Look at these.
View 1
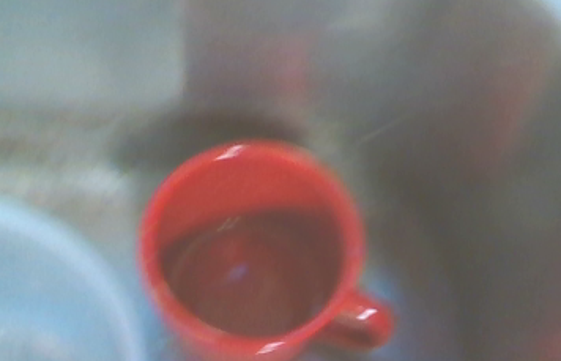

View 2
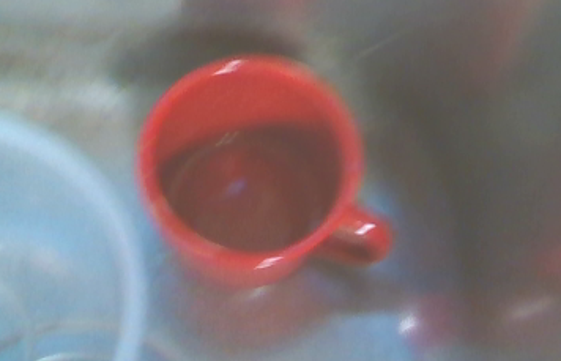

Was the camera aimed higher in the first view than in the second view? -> yes
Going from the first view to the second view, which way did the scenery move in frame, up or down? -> up
